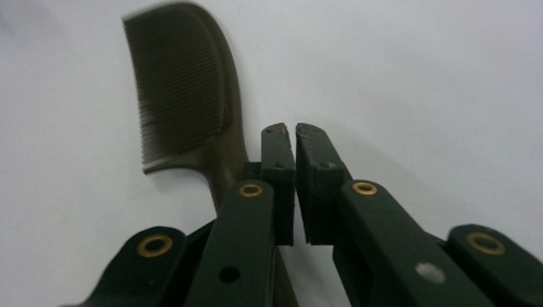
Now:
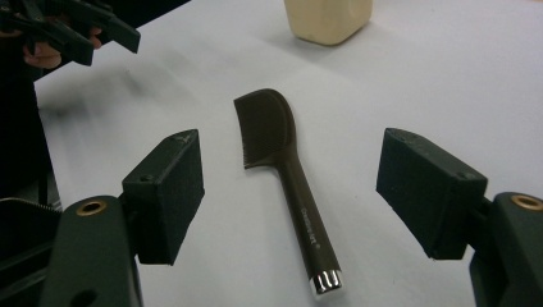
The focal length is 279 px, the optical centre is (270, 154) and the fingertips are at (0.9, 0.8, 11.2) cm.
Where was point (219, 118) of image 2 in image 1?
[102, 61]
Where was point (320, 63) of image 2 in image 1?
out of view
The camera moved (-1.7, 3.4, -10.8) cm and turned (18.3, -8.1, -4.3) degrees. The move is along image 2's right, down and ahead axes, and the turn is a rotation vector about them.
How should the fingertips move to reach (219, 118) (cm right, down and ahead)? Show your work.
Match in image 1: (102, 61)
Lens distortion: small
Without the rotation = (102, 61) rotated by (-18.3, 8.1, 4.3) degrees = (163, 147)
Disparity in x = 163 - 219 = -56 px
Pixels from centre = 163 - 270 = -107 px
Depth = (focal length × move right - pixels from centre × move ahead) / disparity = (279 × (-1.7) - (-107) × (-10.8)) / (-56) = (-474.3 - 1155.6) / (-56) = -1629.9 / (-56) = 29.1 cm
Right of the camera = (x - centre x) × depth / focal length = (219 - 270) × 29.1 / 279 = -5.3 cm
Down from the camera = (y - centre y) × depth / focal length = (118 - 154) × 29.1 / 279 = -3.8 cm
From the fingertips = (right, down, depth) - fingertips = (-5.3, -3.8, 29.1) - (0.9, 0.8, 11.2) = (-6.2, -4.6, 17.9) cm
Would the fingertips close on that exact spot? no
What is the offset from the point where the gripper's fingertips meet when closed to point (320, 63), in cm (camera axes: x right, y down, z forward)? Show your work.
Match in image 1: out of view, so can't triangulate
Estimated depth ≈ 31.2 cm
Right of the camera = (x - centre x) × depth / focal length = (320 - 270) × 31.2 / 279 = 5.6 cm
Down from the camera = (y - centre y) × depth / focal length = (63 - 154) × 31.2 / 279 = -10.2 cm
From the fingertips = (right, down, depth) - fingertips = (5.6, -10.2, 31.2) - (0.9, 0.8, 11.2) = (4.7, -11.0, 20.0) cm
Would the fingertips close on that exact spot? no
